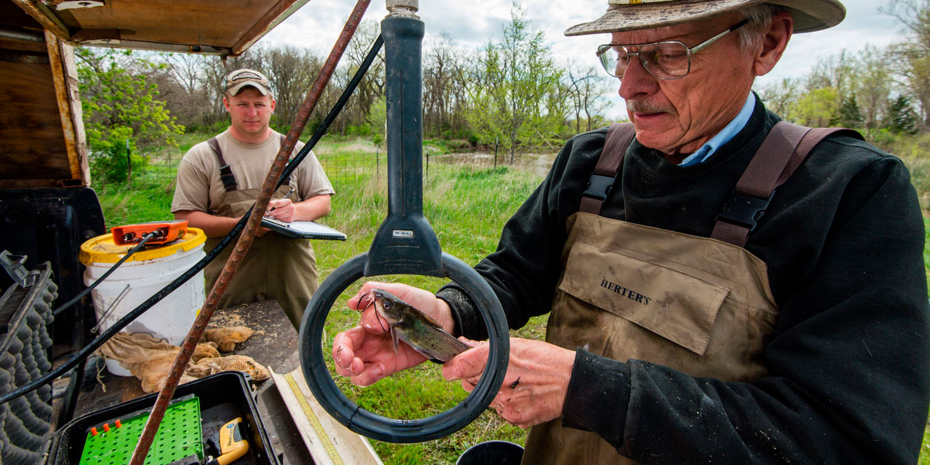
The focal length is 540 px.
0.52 m: is the white plastic bucket located at (145, 285) wider than that?
Answer: Nope
Find the distance between the clipboard located at (303, 230) and the camera. No need to be exact.
Answer: I'd say 1.8 m.
Check the length of the yellow bucket lid located at (117, 252). No need to be exact.
Answer: 0.3 m end to end.
The man wearing baseball cap located at (238, 188) and the white plastic bucket located at (145, 285): which one is nearer to the camera?
Answer: The white plastic bucket is nearer.
